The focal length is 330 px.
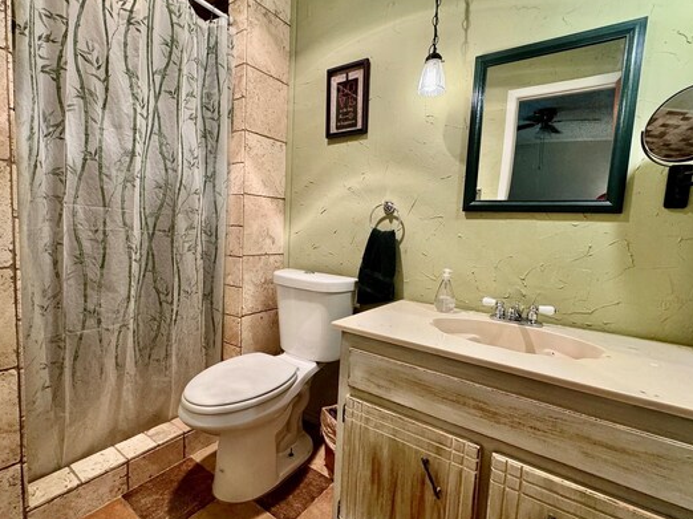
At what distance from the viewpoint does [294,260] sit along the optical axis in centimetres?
177

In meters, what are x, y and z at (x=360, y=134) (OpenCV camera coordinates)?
(0.06, -0.57, 1.53)

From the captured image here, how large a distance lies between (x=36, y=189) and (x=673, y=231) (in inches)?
75.9

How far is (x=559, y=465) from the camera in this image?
0.75 m

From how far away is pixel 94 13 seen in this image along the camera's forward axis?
111cm

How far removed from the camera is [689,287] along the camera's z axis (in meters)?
1.01

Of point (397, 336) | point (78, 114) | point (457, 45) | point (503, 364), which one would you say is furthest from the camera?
point (457, 45)

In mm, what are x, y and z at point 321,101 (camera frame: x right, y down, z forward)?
(-128, -778, 1644)

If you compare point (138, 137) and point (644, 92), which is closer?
point (644, 92)

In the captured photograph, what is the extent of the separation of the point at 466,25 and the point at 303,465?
1.91 m

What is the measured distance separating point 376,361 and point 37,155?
123 centimetres

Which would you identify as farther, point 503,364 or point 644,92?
point 644,92

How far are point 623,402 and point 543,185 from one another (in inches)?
28.7

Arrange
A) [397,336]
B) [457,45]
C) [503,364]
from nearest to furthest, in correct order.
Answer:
1. [503,364]
2. [397,336]
3. [457,45]

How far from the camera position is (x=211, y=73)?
1494 millimetres

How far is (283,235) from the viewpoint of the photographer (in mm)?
1795

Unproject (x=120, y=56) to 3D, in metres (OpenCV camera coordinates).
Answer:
(-0.83, -0.74, 1.18)

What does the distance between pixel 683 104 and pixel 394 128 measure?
2.83 feet

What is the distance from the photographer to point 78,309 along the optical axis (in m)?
1.14

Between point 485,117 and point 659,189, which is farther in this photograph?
point 485,117

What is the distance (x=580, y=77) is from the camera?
1.12 metres

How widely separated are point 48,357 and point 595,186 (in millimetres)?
1890

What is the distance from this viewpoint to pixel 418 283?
1416mm
